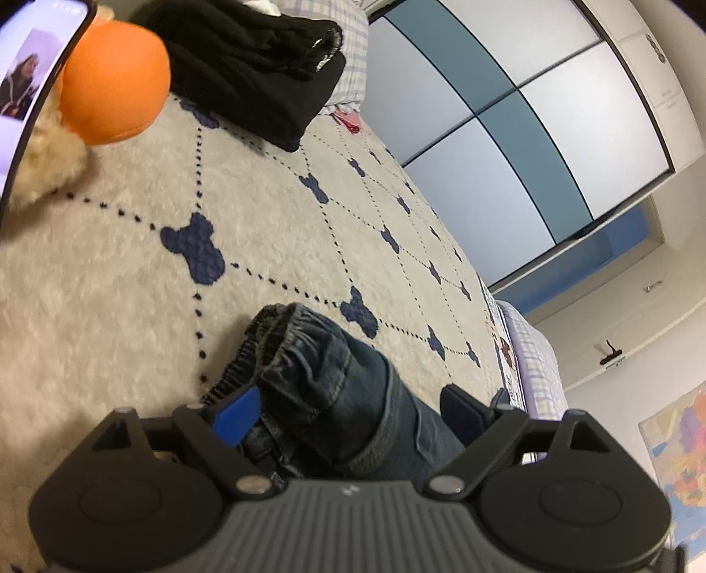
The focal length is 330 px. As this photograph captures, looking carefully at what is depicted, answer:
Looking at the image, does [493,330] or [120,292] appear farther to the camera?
[493,330]

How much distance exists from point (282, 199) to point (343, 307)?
0.15m

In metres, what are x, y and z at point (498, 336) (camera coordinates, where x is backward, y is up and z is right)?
(-1.026, -0.088, 0.496)

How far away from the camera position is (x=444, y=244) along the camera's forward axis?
1061 millimetres

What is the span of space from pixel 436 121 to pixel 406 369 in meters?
1.56

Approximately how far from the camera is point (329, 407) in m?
0.15

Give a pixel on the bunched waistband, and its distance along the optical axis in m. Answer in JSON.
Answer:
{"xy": [304, 352], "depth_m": 0.164}

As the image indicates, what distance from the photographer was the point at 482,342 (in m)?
0.82

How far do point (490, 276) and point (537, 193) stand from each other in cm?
57.4

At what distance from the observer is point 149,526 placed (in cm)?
4.2

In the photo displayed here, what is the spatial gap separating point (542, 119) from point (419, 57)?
72.4 cm

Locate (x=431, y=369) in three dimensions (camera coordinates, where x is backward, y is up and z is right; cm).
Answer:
(-46.4, -8.5, 11.8)

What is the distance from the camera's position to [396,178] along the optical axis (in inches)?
39.67

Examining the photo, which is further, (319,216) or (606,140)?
(606,140)

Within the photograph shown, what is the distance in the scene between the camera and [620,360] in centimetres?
167.4

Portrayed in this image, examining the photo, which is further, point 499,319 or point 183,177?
point 499,319

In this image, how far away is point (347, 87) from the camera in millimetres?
734

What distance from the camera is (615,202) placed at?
1.40 m
